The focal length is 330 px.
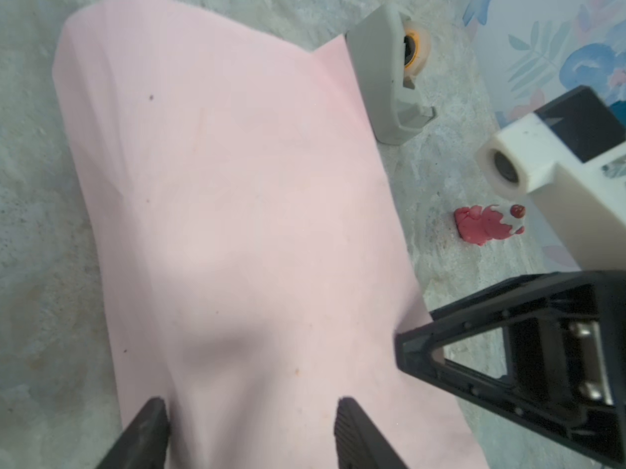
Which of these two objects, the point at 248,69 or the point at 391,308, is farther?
the point at 391,308

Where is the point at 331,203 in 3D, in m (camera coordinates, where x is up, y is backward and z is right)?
(0.014, -0.157, 0.007)

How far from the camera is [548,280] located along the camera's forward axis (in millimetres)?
160

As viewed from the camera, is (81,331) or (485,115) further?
(485,115)

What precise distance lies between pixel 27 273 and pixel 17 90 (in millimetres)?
85

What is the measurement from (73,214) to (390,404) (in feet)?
0.553

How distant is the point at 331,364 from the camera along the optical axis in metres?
0.139

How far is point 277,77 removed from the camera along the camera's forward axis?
152mm

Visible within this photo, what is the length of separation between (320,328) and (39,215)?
0.443 ft

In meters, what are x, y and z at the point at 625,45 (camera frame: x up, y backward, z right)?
(0.256, -0.555, 0.436)

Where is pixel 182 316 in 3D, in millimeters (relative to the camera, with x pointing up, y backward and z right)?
(-23, -97, -40)

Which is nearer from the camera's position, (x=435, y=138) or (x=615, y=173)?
(x=615, y=173)

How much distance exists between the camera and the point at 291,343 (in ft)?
0.413

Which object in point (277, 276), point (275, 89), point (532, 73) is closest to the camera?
point (277, 276)

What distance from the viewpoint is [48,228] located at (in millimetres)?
137

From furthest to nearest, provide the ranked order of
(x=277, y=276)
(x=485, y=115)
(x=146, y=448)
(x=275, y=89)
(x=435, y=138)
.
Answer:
(x=485, y=115) > (x=435, y=138) > (x=275, y=89) > (x=277, y=276) > (x=146, y=448)

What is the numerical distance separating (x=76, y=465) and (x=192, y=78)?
0.510ft

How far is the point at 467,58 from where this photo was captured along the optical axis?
0.593 meters

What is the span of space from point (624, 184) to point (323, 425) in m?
0.159

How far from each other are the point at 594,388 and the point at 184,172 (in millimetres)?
169

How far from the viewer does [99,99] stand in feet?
0.322

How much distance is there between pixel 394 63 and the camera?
0.325 m

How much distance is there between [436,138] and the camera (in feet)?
1.438
